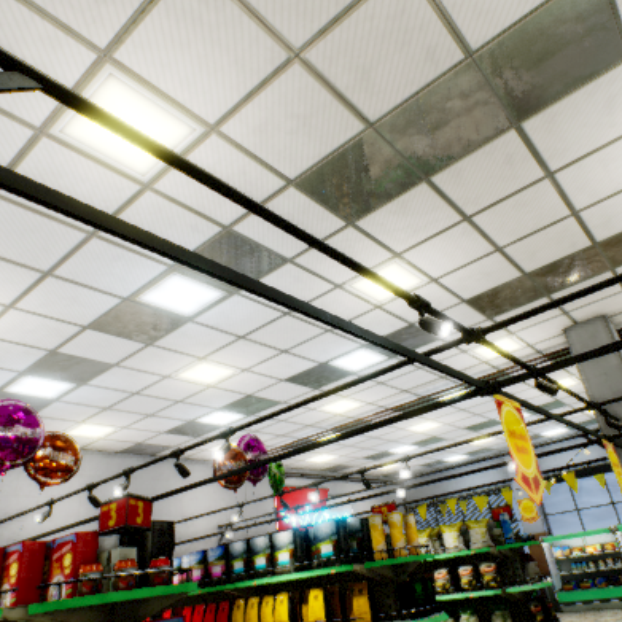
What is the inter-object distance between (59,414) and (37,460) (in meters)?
4.06

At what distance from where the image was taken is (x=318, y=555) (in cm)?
572

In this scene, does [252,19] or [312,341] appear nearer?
[252,19]

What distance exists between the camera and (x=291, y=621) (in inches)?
227

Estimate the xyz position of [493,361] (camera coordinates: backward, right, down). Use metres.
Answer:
(-9.44, 3.47, 0.96)

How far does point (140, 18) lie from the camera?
125 inches

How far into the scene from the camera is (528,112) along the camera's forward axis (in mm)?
4139

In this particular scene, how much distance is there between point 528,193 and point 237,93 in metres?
3.09

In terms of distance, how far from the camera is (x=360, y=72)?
12.0 feet

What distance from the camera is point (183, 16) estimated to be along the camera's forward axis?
3.20 meters

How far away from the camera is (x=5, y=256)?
16.8 ft

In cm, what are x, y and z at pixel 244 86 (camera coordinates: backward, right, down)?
(-368, -47, -161)

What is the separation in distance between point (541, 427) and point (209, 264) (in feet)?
51.1

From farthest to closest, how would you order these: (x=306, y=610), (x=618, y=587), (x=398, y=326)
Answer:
(x=618, y=587)
(x=398, y=326)
(x=306, y=610)

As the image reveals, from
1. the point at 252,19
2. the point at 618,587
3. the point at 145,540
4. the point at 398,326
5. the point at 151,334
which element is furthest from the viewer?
the point at 618,587

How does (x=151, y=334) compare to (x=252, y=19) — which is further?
(x=151, y=334)

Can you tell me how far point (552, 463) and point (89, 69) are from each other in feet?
58.9

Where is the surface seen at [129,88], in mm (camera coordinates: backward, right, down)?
(-3606, -1250, -1548)

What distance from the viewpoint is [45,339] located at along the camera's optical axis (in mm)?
6717

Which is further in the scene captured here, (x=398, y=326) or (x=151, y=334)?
(x=398, y=326)

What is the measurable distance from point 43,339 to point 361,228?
172 inches

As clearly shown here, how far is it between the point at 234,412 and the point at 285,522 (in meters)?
6.16

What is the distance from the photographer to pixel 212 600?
24.0 feet
